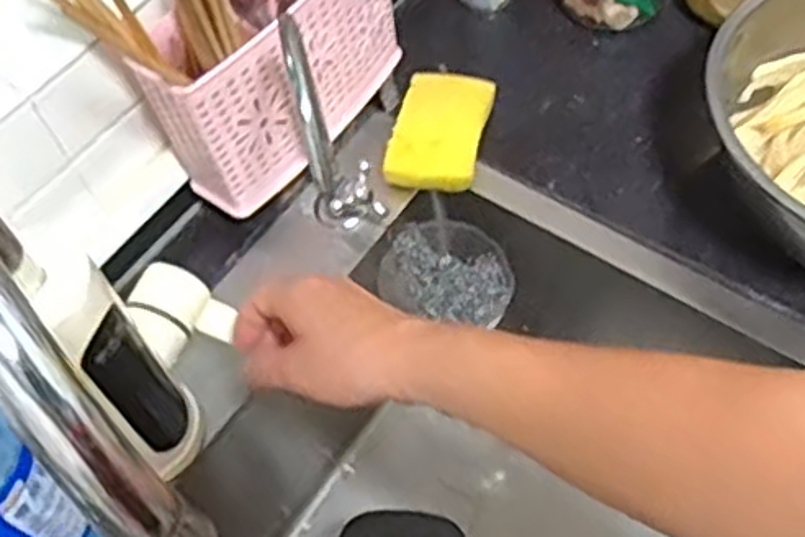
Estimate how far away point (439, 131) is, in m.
0.680
